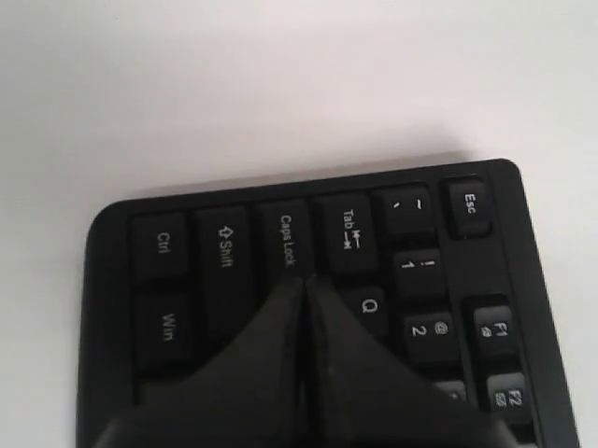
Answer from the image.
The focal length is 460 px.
Input: Relative move from jaws to the keyboard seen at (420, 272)? Measure in inches. Number only. Use signs: + is right and up and forward.
Output: +1.4, +0.2, +0.9
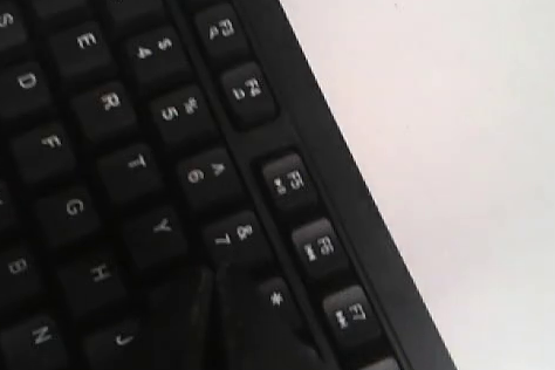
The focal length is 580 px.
Input: Relative move from jaws to the keyboard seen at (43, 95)? Measure in inches. Number only. Positive means right and up and forward.
Output: -1.8, +1.6, +2.2
